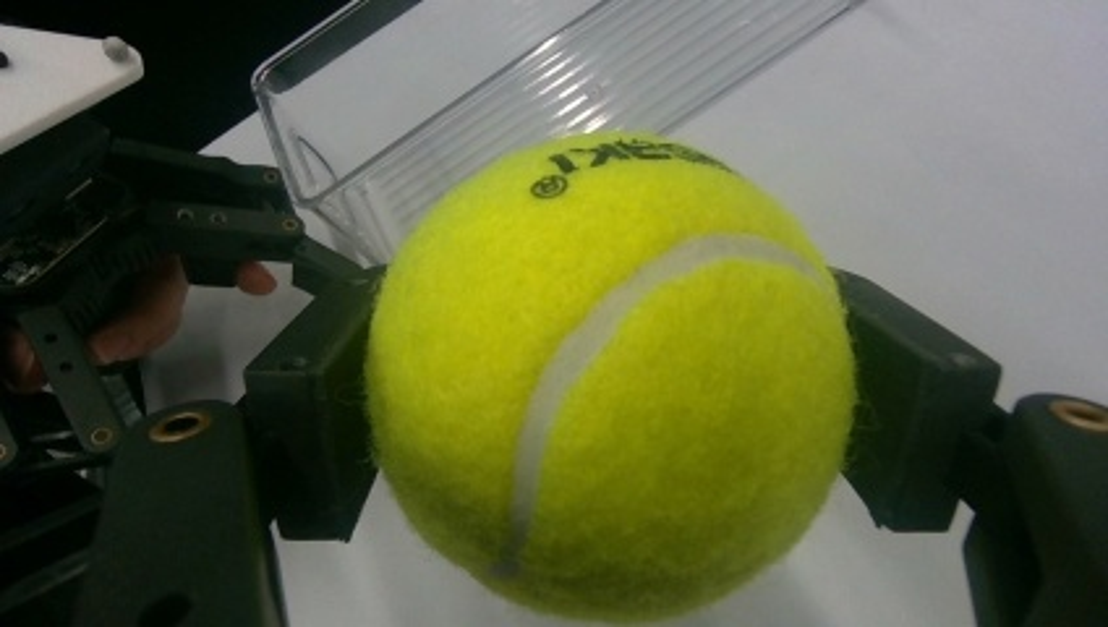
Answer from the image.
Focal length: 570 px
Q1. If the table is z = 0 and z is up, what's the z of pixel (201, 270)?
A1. ~6.0 centimetres

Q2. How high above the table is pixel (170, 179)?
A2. ~9.1 centimetres

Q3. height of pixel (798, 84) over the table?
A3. ~0.0 centimetres

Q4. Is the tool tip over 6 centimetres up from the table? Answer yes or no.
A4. Yes

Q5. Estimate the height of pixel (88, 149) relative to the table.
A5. ~11.8 centimetres

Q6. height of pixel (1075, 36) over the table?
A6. ~0.0 centimetres

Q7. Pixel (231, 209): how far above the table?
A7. ~7.7 centimetres

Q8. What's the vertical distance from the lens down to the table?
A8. ~19.1 centimetres

